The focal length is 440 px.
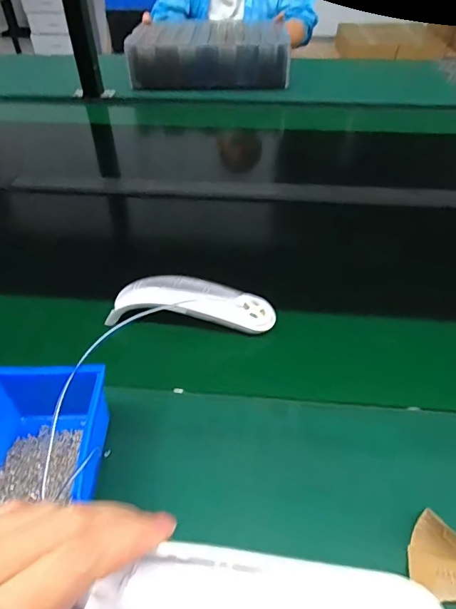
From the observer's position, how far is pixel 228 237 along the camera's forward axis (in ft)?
4.122

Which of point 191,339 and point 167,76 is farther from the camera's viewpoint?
point 167,76

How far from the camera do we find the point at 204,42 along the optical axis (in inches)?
41.32

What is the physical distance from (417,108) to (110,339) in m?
0.985

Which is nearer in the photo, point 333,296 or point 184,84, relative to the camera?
point 184,84

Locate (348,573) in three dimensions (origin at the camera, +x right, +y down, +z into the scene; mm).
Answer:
(45, 101, 164)

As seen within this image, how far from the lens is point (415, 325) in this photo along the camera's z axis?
1.731 feet

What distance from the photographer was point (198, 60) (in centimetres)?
104.0

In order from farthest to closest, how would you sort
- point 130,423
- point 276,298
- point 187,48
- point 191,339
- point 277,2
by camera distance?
point 277,2 > point 276,298 > point 187,48 > point 191,339 > point 130,423

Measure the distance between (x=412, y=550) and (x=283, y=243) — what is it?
3.121 ft

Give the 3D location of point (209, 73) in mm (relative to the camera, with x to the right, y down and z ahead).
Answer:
(-46, -557, 1057)

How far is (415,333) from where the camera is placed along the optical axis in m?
0.528

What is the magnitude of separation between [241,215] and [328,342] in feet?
2.447

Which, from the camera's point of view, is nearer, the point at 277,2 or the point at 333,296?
the point at 333,296

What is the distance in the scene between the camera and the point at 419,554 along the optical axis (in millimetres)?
341

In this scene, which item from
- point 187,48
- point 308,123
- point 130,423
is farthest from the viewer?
point 308,123

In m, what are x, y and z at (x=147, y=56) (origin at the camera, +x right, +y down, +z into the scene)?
(-0.192, -0.587, 1.038)

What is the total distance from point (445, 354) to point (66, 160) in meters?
1.046

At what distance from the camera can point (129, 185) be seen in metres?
1.197

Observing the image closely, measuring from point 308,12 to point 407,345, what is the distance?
4.123 ft

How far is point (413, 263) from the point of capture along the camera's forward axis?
1.055 meters

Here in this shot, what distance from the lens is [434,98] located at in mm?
1053

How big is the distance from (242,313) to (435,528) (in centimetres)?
27.1
